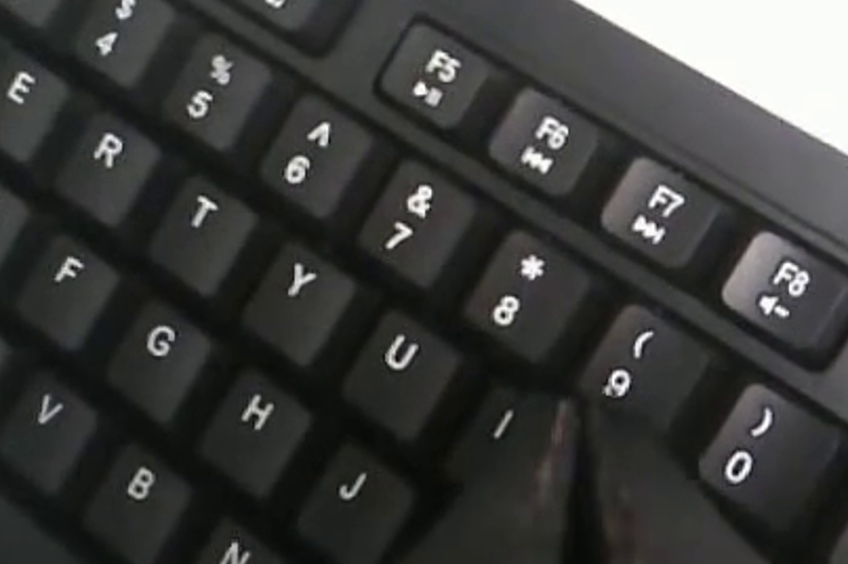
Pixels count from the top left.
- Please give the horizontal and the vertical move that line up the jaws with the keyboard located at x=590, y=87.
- 0.1 in to the right; 1.6 in up
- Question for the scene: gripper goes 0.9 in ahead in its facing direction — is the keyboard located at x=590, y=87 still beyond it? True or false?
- true
